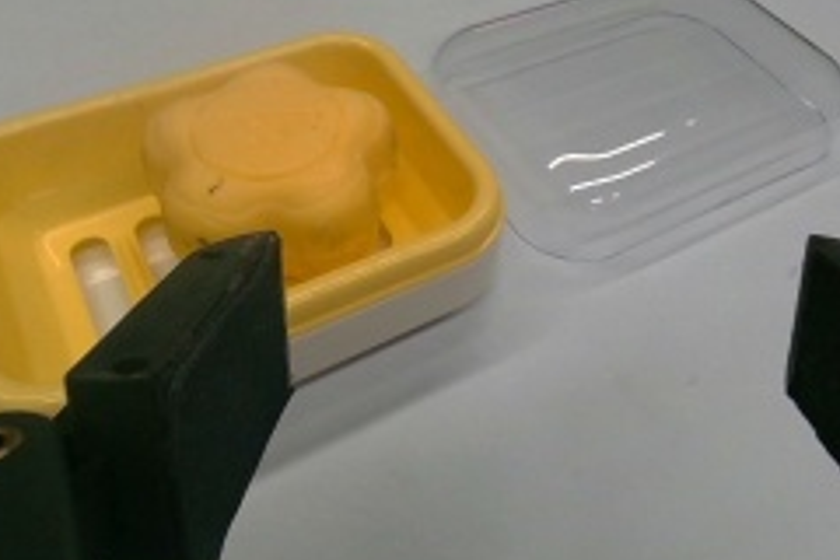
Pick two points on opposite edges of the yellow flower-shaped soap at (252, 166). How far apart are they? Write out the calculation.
True size ~ 5.7 cm
Opposite edges: (146, 153), (379, 183)
Apparent size = sqrt((379 - 146)**2 + (183 - 153)**2) = 235 px
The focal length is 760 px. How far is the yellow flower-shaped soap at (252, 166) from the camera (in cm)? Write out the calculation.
Depth = focal length * true size / apparent size = 760 * 5.7 / 235 = 18.4 cm
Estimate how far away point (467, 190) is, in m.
0.198
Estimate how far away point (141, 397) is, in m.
0.065
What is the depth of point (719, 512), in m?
0.180
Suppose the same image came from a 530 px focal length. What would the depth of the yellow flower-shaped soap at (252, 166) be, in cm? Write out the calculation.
Depth = focal length * true size / apparent size = 530 * 5.7 / 235 = 12.9 cm
